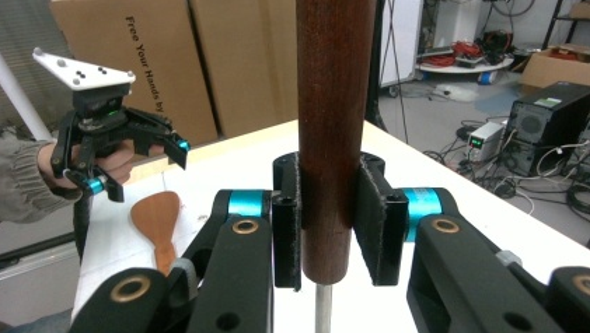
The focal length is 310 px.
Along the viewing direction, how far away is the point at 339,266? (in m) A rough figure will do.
Its depth is about 0.1 meters.
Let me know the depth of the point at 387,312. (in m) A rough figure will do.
I'd say 0.3 meters.
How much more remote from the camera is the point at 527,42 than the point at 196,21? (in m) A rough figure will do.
1.1 meters, approximately.
